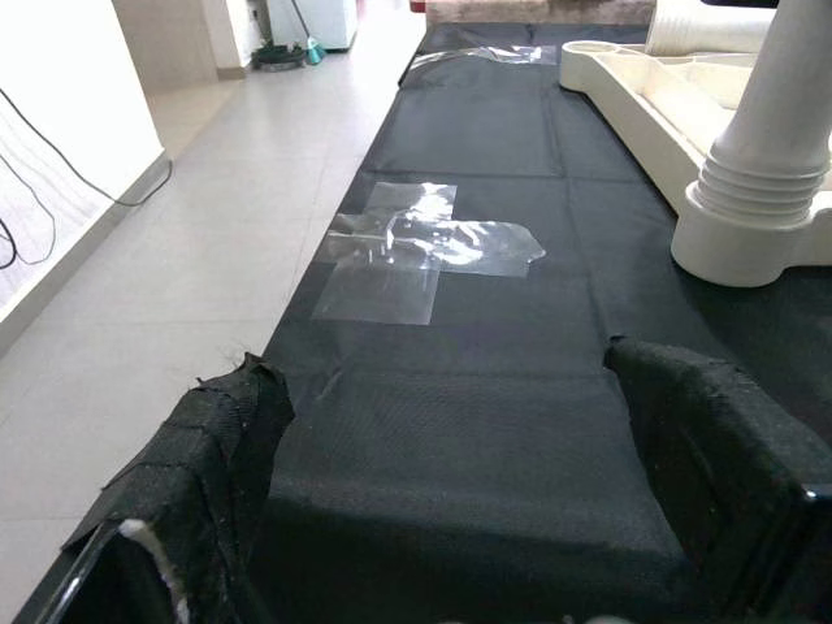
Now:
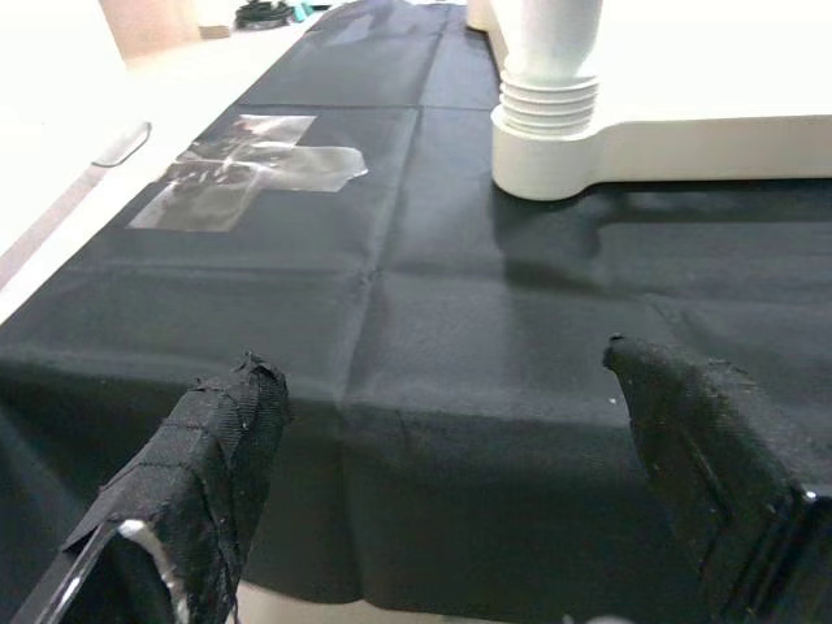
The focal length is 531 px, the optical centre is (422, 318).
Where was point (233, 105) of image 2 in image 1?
[362, 171]
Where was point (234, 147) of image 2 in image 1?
[387, 221]
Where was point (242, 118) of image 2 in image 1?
[381, 187]
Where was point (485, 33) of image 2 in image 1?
[584, 94]
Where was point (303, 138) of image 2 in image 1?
[455, 211]
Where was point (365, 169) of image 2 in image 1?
[543, 250]
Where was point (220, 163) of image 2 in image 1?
[380, 239]
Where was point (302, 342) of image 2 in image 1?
[573, 462]
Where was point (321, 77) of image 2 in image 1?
[439, 141]
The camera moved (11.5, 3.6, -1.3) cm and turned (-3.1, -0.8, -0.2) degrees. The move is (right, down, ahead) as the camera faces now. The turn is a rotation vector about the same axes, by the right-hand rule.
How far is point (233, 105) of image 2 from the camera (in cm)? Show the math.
Same point in image 1: (362, 171)
Lens distortion: small
Corrected for the turn = (362, 171) rotated by (3.1, 0.8, 0.2) degrees = (369, 140)
Shift in x = 369 - 233 = 136 px
Pixels from centre = 369 - 422 = -53 px
Depth = (focal length · move right - pixels from centre · move ahead) / shift = (531 · 11.5 - (-53) · (-1.3)) / 136 = (6106.5 - 68.9) / 136 = 6037.6 / 136 = 44.4 cm
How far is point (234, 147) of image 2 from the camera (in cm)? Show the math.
Same point in image 1: (387, 221)
Lens distortion: small
Corrected for the turn = (387, 221) rotated by (3.1, 0.8, 0.2) degrees = (394, 191)
Shift in x = 394 - 234 = 160 px
Pixels from centre = 394 - 422 = -28 px
Depth = (focal length · move right - pixels from centre · move ahead) / shift = (531 · 11.5 - (-28) · (-1.3)) / 160 = (6106.5 - 36.4) / 160 = 6070.1 / 160 = 37.9 cm
